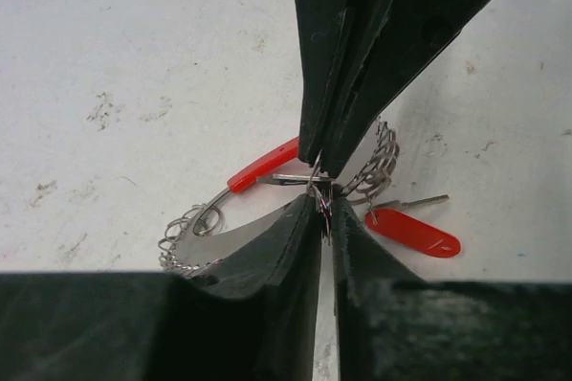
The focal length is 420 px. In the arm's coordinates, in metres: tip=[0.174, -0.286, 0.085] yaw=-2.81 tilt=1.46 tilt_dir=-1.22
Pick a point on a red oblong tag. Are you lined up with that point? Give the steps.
Red oblong tag: at (398, 227)
Where the gripper would land, going straight down: (354, 268)
Gap right in the image: about 0.024 m
Gap up in the image: about 0.017 m
Image right, in the arm's axes = (cos(yaw), sin(yaw)) = (cos(-2.81), sin(-2.81)) = (-0.946, -0.326)
Image up, in the arm's axes = (-sin(yaw), cos(yaw)) = (0.326, -0.946)
Move = gap right * image right + gap up * image up = 0.024 * (-0.946, -0.326) + 0.017 * (0.326, -0.946) = (-0.017, -0.024) m
Target = tip + move = (0.174, -0.286) + (-0.017, -0.024) = (0.157, -0.310) m
Distance to move = sqrt((-0.017)^2 + (-0.024)^2) = 0.029 m
Lined up (within 0.02 m)? 0.029 >= 0.02, so no
